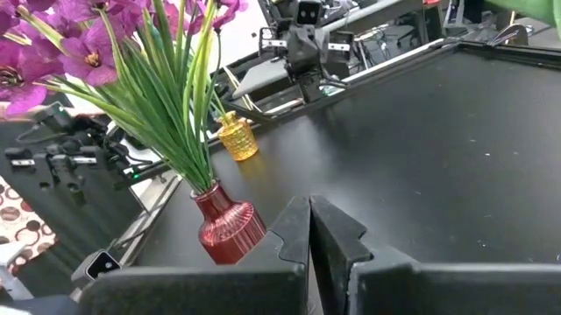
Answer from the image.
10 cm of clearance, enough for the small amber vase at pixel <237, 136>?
yep
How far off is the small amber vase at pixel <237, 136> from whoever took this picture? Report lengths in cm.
62.5
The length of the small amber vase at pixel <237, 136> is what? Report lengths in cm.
10.4
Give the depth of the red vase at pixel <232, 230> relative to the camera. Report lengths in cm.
19.8
